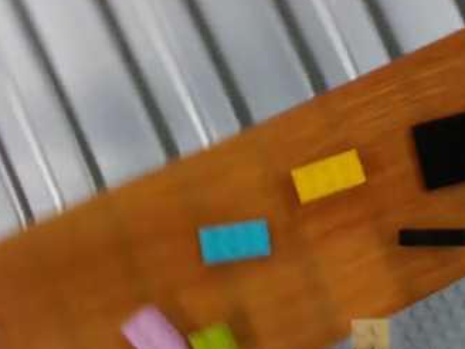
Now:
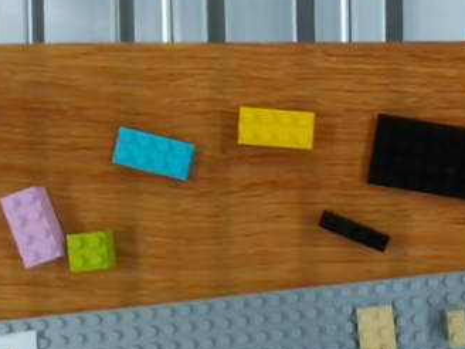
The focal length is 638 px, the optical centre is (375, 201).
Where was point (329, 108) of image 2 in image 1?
[367, 139]
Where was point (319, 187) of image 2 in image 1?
[386, 212]
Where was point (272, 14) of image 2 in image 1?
[285, 82]
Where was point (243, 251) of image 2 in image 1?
[343, 295]
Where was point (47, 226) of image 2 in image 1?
[169, 337]
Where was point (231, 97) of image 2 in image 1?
[279, 166]
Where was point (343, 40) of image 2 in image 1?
[353, 77]
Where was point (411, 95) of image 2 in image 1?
[432, 97]
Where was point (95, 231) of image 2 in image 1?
[211, 327]
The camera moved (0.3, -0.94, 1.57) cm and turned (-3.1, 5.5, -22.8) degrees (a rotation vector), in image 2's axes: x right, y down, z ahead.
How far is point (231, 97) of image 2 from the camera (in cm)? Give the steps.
In image 1: (279, 166)
Lens distortion: small
With the camera's turn undone = (279, 166) rotated by (3.1, -5.5, 22.8) degrees = (245, 84)
Parallax in x = 245 − 231 = 14 px
Pixels from centre = 245 − 375 = -130 px
Depth = (focal length × move right − pixels from centre × move ahead) / parallax = (638 × 0.3 − (-130) × 1.57) / 14 = (191.4 − (-204.1)) / 14 = 395.5 / 14 = 28.2 cm
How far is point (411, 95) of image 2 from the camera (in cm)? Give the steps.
In image 1: (432, 97)
Lens distortion: small
With the camera's turn undone = (432, 97) rotated by (3.1, -5.5, 22.8) degrees = (415, 81)
Parallax in y = 81 − 95 = -14 px
Pixels from centre = 81 − 201 = -120 px
Depth = (focal length × move down − pixels from centre × move ahead) / parallax = (638 × (-0.94) − (-120) × 1.57) / (-14) = (-599.72 − (-188.4)) / (-14) = -411.32 / (-14) = 29.4 cm
